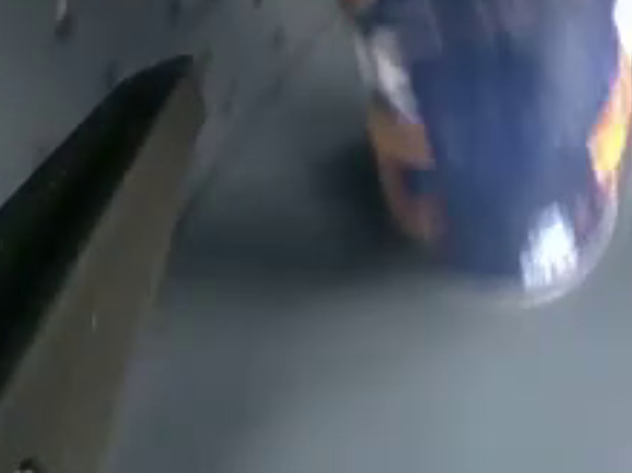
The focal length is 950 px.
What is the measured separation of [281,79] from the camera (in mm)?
288

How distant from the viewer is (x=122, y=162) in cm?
10.6

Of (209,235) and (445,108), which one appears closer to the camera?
(445,108)

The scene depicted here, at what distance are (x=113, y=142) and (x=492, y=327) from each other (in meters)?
0.17

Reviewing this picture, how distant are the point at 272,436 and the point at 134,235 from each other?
0.517ft

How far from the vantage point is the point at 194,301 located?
27.1 centimetres

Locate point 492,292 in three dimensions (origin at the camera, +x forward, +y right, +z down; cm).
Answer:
(25.5, 4.8, 1.5)

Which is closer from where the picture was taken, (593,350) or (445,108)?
(445,108)

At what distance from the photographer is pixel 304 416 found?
0.839 feet

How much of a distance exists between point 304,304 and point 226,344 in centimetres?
2.3

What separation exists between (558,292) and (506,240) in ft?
0.17

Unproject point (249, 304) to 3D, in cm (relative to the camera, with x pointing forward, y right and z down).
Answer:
(26.8, -1.7, 1.8)

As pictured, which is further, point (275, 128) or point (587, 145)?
point (275, 128)

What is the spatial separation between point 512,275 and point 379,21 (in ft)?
0.38

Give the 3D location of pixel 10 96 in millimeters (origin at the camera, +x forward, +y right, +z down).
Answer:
(202, -60, -29)

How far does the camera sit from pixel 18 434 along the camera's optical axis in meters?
0.08

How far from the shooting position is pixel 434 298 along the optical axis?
0.854 ft

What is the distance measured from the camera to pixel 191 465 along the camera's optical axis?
25.6cm

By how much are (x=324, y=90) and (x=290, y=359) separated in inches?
3.19

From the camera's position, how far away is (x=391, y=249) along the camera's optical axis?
0.27 metres

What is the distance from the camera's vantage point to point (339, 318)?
26.3 cm
